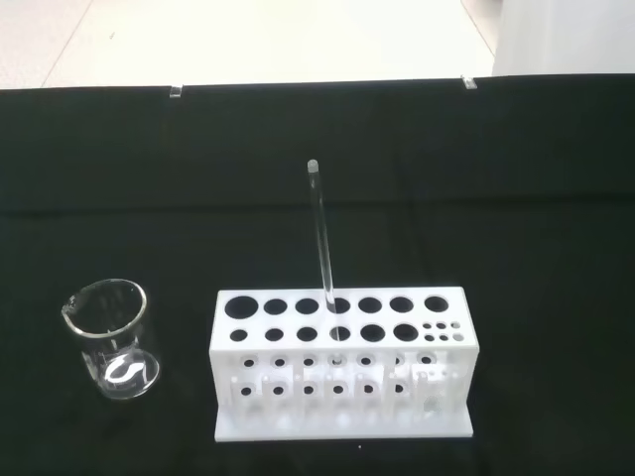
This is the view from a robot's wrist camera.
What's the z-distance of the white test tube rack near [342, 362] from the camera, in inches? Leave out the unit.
20.7
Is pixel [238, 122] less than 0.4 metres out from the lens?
Nope
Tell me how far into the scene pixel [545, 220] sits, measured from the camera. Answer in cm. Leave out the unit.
77.2
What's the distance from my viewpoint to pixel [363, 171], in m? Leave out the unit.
0.853
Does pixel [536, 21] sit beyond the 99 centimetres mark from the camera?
Yep
